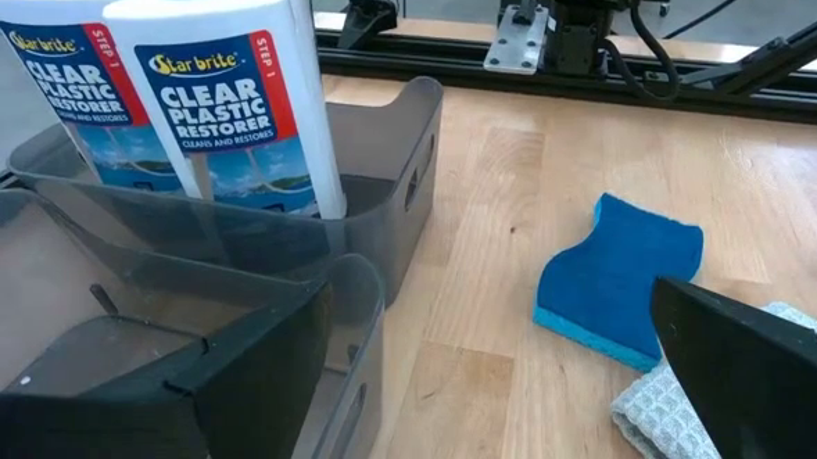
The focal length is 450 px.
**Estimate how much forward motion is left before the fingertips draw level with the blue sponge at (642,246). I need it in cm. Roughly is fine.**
14

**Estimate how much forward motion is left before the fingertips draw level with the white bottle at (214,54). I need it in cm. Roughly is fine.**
8

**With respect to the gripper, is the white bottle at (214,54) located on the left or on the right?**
left

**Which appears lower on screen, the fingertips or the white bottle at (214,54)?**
The fingertips.

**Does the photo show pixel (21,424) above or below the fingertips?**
Below.

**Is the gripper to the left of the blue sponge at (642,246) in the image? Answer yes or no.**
Yes.

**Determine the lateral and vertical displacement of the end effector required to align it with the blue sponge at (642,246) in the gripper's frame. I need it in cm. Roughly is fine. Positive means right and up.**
10, -5

